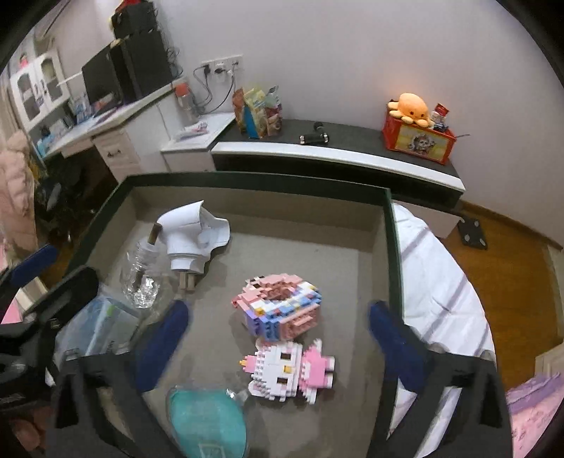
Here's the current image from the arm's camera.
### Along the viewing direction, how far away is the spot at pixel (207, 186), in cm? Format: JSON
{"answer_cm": 19.5}

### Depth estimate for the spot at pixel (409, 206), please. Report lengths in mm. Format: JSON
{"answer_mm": 827}

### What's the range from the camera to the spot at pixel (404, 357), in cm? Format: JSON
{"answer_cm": 6.6}

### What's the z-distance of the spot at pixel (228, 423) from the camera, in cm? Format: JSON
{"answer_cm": 8.8}

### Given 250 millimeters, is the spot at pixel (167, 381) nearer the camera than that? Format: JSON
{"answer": true}

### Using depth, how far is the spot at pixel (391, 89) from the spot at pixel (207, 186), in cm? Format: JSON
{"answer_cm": 106.1}

